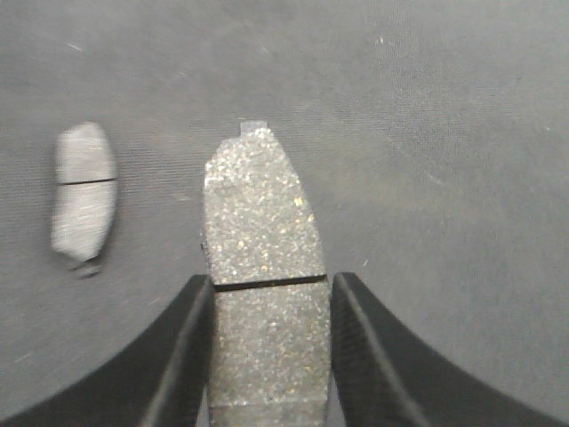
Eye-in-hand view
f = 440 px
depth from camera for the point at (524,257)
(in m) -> The distance between the lens and the point at (524,257) is 0.358m.
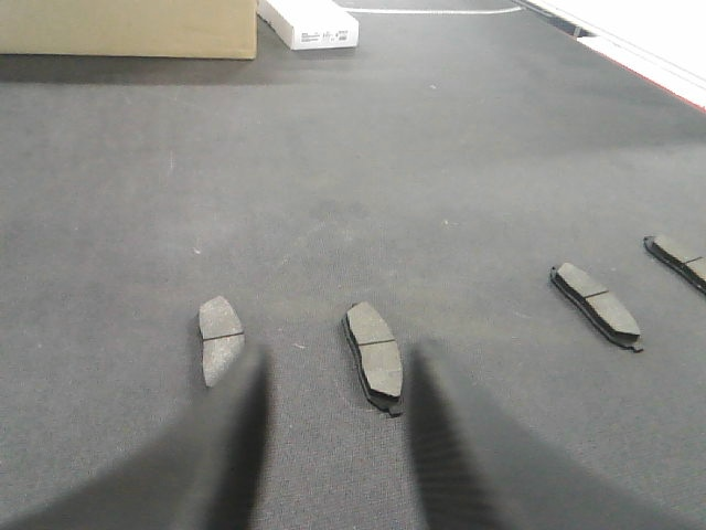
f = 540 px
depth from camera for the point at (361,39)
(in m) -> The distance between the lens and the point at (361,39) is 1.141m.
